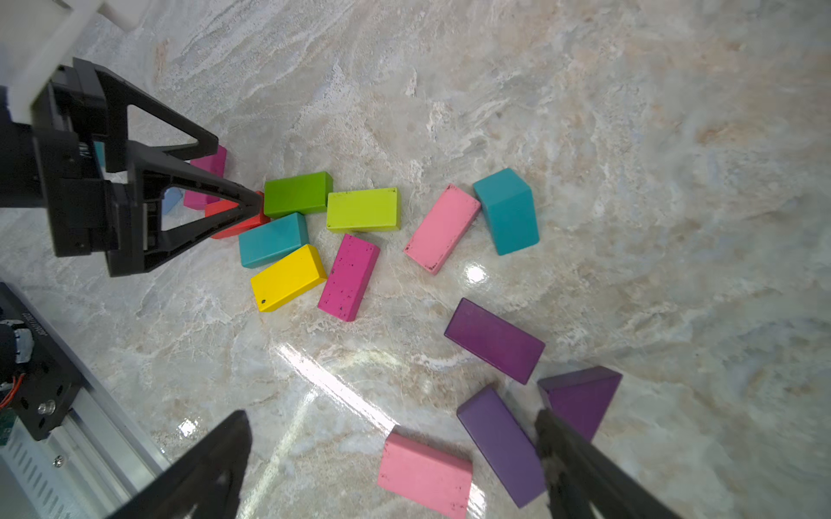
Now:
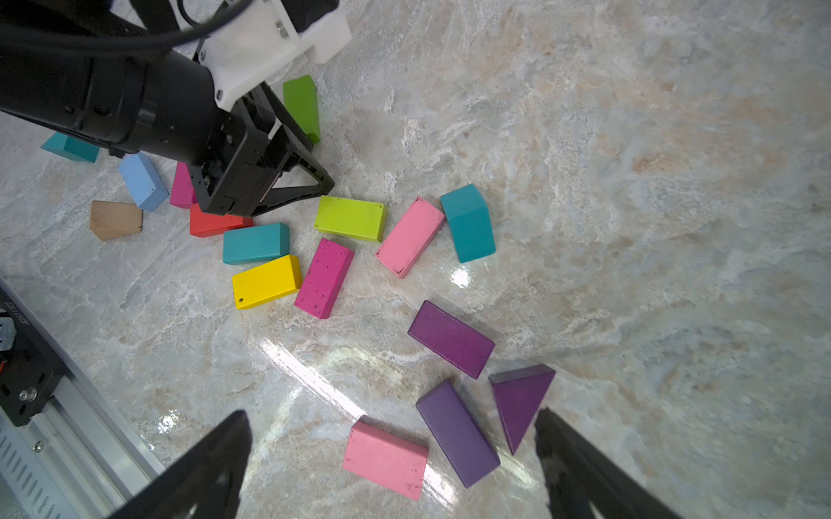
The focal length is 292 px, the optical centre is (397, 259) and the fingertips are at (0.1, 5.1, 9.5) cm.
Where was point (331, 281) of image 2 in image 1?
[356, 280]
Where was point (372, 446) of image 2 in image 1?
[410, 461]
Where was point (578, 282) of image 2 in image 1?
[638, 272]
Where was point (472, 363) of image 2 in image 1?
[520, 367]
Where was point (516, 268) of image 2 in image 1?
[564, 259]
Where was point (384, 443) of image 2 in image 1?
[422, 457]
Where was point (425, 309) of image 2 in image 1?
[463, 307]
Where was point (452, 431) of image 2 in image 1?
[499, 442]
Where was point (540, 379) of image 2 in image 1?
[604, 384]
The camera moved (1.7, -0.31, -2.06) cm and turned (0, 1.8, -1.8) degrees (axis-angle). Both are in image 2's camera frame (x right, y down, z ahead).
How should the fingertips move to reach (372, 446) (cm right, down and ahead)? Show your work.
In image 1: (410, 461)
Lens distortion: small
With the camera's turn undone = (410, 461) rotated by (0, -1.8, 1.8) degrees = (394, 461)
Parallax in x = 394 - 372 = 22 px
Pixels from centre = 394 - 397 = -3 px
Depth = (focal length * move right - pixels from centre * move ahead) / parallax = (292 * 1.7 - (-3) * (-2.06)) / 22 = (496.4 - 6.18) / 22 = 490.22 / 22 = 22.3 cm
Right of the camera: about -1.9 cm
Down from the camera: about 13.4 cm
From the fingertips = (right, down, depth) - fingertips = (-1.9, 13.4, 22.3) - (0.1, 5.1, 9.5) = (-2.0, 8.3, 12.8) cm
Would the fingertips close on that exact spot? no
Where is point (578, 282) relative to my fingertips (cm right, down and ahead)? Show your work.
In image 1: (638, 272)
Lens distortion: small
With the camera's turn undone = (638, 272) rotated by (0, -1.8, 1.8) degrees = (622, 279)
Parallax in x = 622 - 578 = 44 px
Pixels from centre = 622 - 397 = 225 px
Depth = (focal length * move right - pixels from centre * move ahead) / parallax = (292 * 1.7 - 225 * (-2.06)) / 44 = (496.4 - (-463.5)) / 44 = 959.9 / 44 = 21.8 cm
Right of the camera = (x - centre x) * depth / focal length = (578 - 397) * 21.8 / 292 = 13.5 cm
Down from the camera = (y - centre y) * depth / focal length = (282 - 259) * 21.8 / 292 = 1.7 cm
From the fingertips = (right, down, depth) - fingertips = (13.5, 1.7, 21.8) - (0.1, 5.1, 9.5) = (13.4, -3.4, 12.3) cm
Would the fingertips close on that exact spot? no
